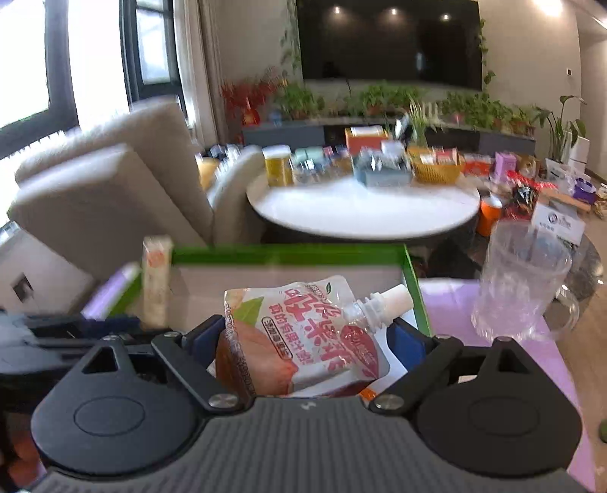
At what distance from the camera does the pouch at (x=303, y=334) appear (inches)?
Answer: 4.5 inches
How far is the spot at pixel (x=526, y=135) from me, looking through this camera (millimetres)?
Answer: 1825 millimetres
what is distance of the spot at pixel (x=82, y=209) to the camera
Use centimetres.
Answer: 44.5 centimetres
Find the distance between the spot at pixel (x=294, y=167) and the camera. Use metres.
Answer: 0.928 metres
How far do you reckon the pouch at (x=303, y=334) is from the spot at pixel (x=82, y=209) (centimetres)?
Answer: 58.2 centimetres
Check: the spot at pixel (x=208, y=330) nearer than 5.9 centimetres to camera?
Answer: No
